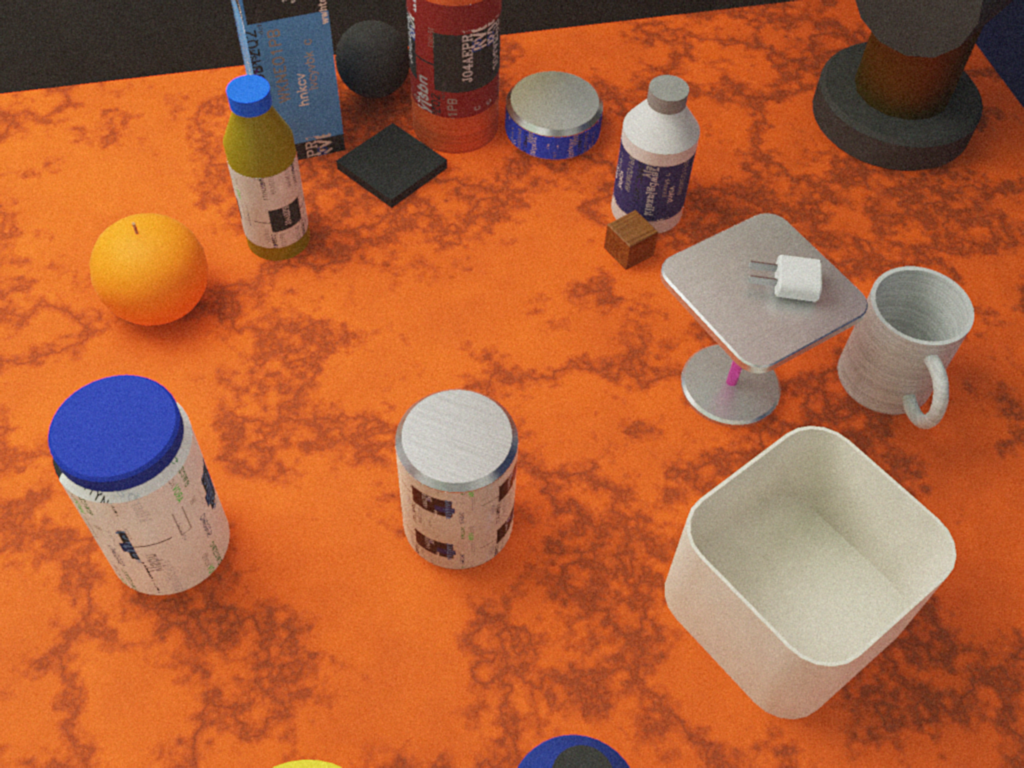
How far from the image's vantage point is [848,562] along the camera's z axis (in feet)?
2.386

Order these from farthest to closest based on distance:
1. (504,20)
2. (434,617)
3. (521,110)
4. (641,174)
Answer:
(504,20)
(521,110)
(641,174)
(434,617)

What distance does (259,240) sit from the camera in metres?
0.853

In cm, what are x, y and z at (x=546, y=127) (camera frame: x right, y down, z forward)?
(2.9, -21.8, 92.1)

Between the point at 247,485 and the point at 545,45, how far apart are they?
53.6cm

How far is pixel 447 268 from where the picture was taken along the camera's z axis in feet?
2.860

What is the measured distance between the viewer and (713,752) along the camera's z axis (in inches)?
25.74

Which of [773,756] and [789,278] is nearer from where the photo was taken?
[773,756]

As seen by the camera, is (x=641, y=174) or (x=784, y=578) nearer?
(x=784, y=578)

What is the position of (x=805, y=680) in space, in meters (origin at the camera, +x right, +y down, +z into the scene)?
(0.167, 0.168, 0.615)

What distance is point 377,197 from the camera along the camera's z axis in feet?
2.999

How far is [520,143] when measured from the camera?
942 mm

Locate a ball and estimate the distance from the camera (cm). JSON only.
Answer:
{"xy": [372, 59], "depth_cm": 93.6}

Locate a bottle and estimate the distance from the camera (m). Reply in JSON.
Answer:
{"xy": [657, 155], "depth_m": 0.831}

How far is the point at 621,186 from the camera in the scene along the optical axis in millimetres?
878

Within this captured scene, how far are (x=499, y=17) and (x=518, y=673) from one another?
0.511 m

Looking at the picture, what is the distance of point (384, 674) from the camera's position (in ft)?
2.215

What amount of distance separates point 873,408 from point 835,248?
0.531ft

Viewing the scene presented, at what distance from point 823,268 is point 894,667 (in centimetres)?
26.3
